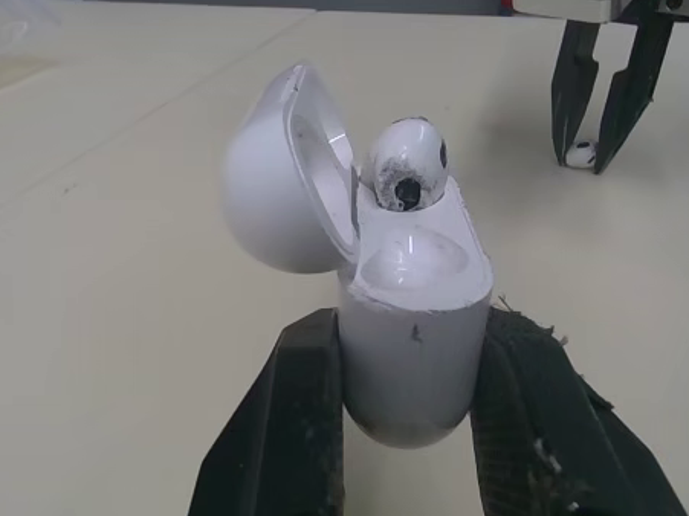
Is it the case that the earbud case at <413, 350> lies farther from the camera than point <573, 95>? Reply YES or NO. NO
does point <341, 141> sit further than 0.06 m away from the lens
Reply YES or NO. YES
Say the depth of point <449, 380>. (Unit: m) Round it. ~0.08 m
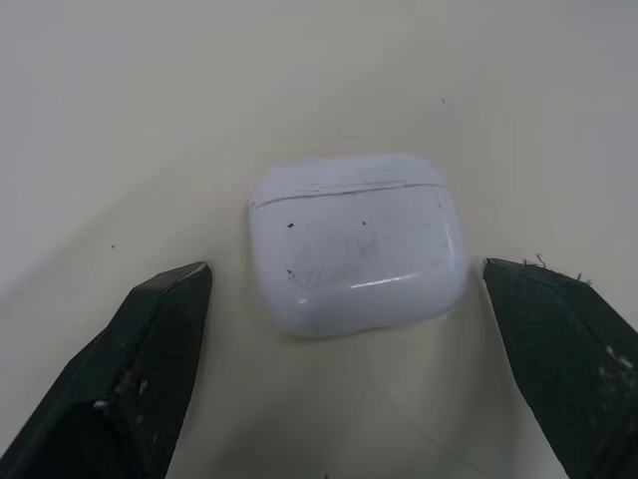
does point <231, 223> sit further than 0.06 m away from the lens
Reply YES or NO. YES
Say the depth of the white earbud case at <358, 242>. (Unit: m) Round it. ~0.09 m
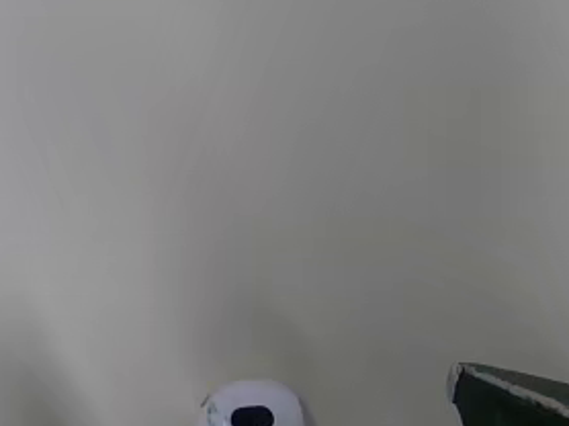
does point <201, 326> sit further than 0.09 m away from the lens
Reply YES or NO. YES
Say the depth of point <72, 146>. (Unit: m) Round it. ~0.13 m
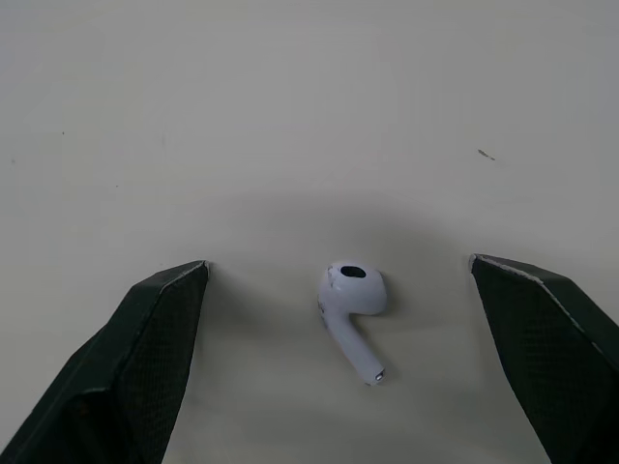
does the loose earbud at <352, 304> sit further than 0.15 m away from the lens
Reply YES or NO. NO
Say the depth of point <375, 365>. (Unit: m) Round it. ~0.10 m
